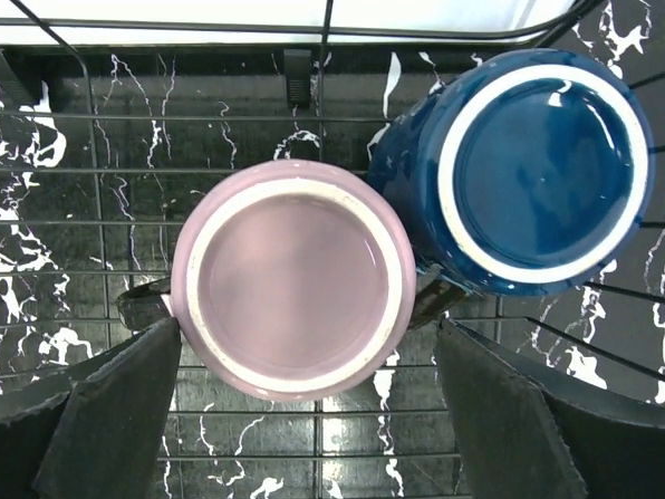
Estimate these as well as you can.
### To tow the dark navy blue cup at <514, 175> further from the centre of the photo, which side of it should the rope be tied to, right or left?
right

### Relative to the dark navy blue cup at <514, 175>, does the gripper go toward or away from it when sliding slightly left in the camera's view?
away from

